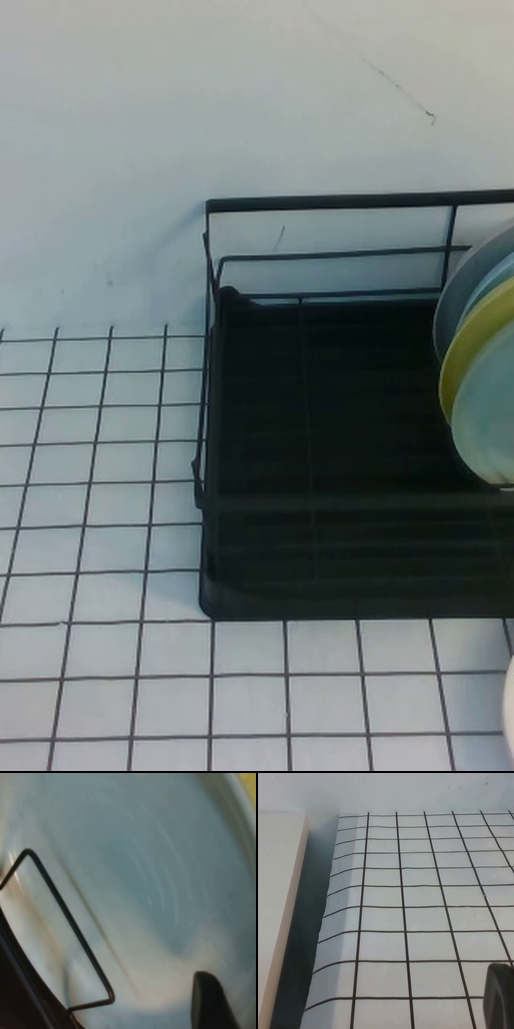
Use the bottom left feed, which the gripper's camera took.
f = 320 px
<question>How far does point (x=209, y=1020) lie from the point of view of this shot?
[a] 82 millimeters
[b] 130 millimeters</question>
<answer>[a]</answer>
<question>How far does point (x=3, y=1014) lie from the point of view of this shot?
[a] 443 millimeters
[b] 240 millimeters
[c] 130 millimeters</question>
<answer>[b]</answer>
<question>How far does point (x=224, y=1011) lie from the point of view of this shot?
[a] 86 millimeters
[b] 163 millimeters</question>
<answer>[a]</answer>
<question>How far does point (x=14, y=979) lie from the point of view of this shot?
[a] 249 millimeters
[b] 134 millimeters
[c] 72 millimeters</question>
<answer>[a]</answer>
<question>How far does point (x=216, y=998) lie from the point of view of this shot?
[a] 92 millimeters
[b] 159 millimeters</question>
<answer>[a]</answer>
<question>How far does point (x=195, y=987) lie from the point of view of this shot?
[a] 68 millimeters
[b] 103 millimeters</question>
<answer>[b]</answer>
